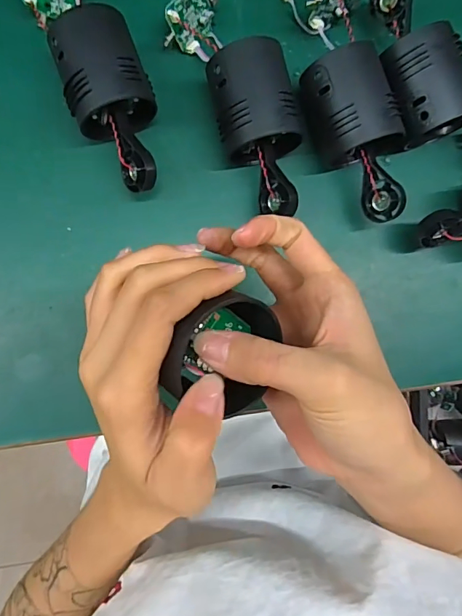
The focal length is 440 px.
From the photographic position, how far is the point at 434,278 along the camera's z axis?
347 mm

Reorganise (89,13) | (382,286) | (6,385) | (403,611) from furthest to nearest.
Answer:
(382,286)
(6,385)
(89,13)
(403,611)

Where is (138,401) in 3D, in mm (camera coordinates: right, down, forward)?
(-36, 36, 171)

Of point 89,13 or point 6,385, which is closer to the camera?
point 89,13

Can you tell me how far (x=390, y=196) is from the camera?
30.8 cm

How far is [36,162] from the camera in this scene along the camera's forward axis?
0.317 m

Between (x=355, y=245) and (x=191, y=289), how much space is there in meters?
0.204

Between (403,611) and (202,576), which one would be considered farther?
(202,576)

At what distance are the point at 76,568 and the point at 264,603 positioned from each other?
112 millimetres

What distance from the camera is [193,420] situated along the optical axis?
0.166 m

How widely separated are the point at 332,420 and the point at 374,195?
195 mm

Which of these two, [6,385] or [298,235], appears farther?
[6,385]

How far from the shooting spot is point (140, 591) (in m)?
0.231

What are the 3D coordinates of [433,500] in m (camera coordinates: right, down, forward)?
(0.098, 0.093, 0.220)

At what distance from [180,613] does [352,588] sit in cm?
8.3

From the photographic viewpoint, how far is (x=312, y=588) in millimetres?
213

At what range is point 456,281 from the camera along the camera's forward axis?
13.73 inches

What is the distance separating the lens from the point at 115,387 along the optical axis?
170 millimetres

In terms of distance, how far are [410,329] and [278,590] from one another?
0.208m

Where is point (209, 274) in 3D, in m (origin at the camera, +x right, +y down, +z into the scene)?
(-0.009, -0.014, 0.178)

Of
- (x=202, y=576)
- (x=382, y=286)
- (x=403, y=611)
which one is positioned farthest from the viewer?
(x=382, y=286)

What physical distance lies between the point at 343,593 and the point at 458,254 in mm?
255

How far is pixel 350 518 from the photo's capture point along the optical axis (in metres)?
0.246
